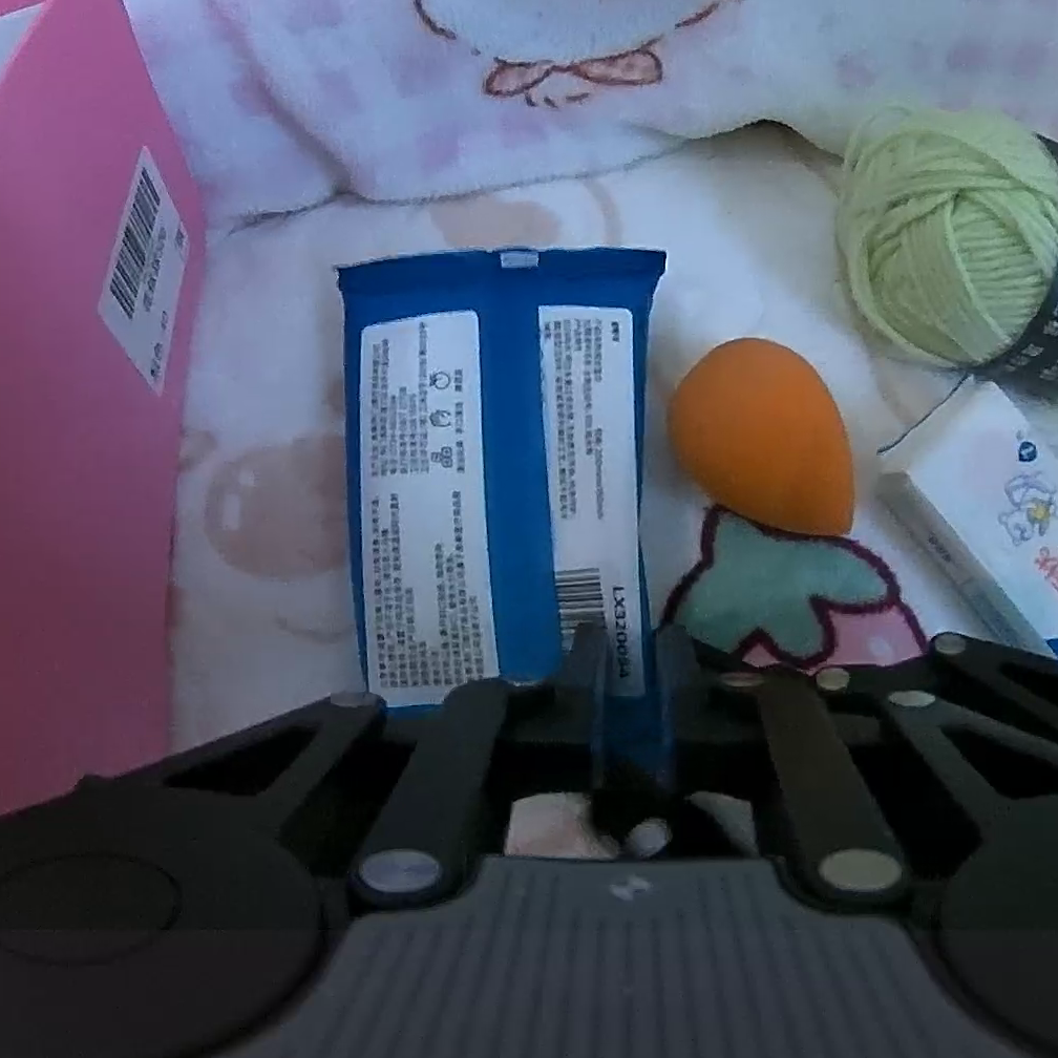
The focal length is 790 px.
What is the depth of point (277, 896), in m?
0.053
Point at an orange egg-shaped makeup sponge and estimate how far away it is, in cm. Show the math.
Pixel: (764, 434)
Edges: (667, 422), (850, 445)
Apparent span = sqrt((850 - 667)^2 + (445 - 422)^2) = 184 px
Physical span: about 4.4 cm
Distance = focal length * physical span / apparent span = 790 * 4.4 / 184 = 18.9 cm
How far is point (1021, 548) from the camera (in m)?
0.178
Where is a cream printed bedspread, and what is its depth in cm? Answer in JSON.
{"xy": [271, 465], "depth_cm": 18.7}
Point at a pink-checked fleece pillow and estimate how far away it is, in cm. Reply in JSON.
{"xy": [617, 3], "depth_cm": 19.2}
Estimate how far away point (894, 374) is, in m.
0.215
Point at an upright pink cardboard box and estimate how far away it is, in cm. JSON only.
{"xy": [19, 444], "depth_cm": 10.4}
